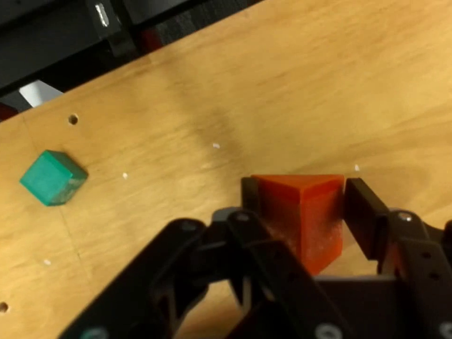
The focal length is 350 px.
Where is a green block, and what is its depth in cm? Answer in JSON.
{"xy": [53, 178], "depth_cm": 27.7}
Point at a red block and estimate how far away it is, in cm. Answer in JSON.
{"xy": [301, 198], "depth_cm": 14.7}
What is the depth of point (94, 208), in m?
0.300
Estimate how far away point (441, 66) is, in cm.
28.6
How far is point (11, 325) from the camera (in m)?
0.300
